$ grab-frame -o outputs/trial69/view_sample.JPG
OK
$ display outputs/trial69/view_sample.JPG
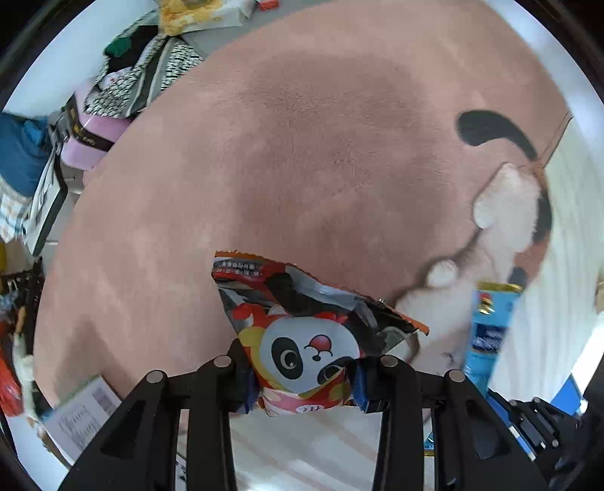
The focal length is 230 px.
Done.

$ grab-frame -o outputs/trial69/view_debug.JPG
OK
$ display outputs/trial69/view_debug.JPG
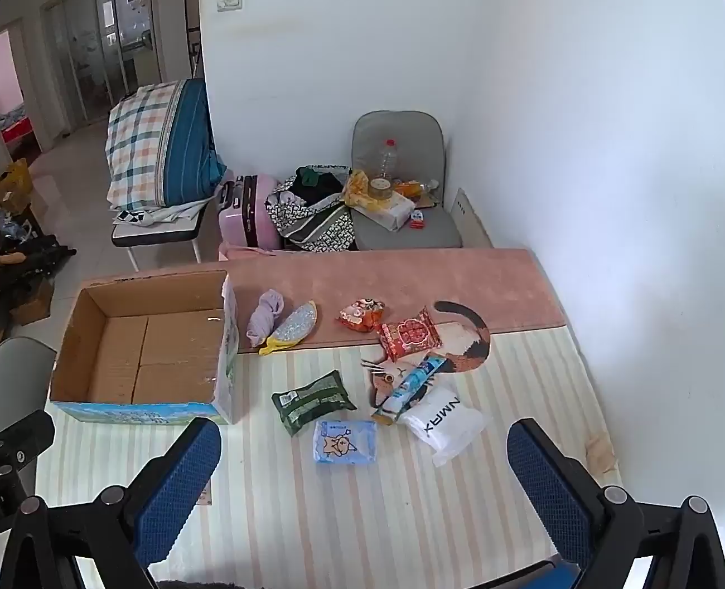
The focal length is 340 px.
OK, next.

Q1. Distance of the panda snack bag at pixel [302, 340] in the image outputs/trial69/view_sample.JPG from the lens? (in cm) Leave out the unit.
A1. 7.6

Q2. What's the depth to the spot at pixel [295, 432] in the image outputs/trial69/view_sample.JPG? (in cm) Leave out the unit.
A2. 14.1

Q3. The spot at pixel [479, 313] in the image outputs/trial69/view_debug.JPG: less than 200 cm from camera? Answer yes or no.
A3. yes

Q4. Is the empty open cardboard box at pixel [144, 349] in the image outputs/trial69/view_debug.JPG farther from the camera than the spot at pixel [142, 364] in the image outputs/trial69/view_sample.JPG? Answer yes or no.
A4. yes

